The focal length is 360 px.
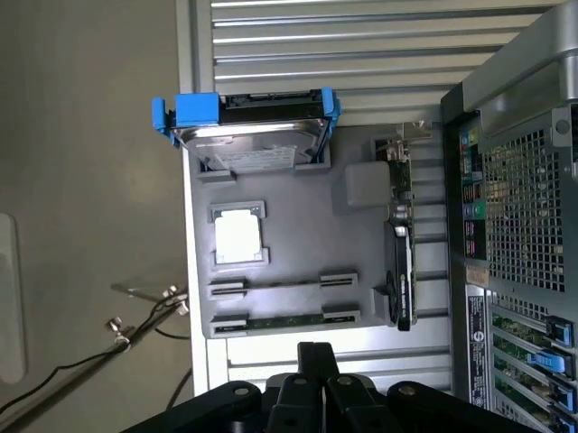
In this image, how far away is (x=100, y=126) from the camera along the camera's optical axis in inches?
49.05

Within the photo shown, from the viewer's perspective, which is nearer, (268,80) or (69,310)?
(268,80)

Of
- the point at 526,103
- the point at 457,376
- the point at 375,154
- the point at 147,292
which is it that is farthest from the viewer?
the point at 147,292

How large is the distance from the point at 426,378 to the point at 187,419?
354mm

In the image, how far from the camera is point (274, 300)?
363 millimetres

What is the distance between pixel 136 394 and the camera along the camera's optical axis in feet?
3.998

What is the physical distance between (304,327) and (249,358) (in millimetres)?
76

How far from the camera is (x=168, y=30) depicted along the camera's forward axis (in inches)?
49.06

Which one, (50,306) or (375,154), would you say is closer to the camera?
(375,154)

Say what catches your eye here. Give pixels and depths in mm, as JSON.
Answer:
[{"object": "ram", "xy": [284, 321], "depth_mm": 351}, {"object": "green expansion card", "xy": [403, 244], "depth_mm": 288}, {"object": "CPU chip", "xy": [238, 237], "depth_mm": 350}, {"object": "grey parts tray", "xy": [298, 253], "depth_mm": 364}, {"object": "blue bracket", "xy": [197, 109], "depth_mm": 213}]

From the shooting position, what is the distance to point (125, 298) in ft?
4.011

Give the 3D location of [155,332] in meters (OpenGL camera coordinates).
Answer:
(-0.456, -0.385, -1.216)

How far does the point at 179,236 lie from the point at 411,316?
104.6 centimetres

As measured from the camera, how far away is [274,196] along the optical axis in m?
0.365

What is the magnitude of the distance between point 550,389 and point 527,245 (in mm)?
100

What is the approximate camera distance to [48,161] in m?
1.248

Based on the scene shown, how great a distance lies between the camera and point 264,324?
0.347 meters

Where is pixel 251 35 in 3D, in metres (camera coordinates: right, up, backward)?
(-0.039, 0.199, -0.379)
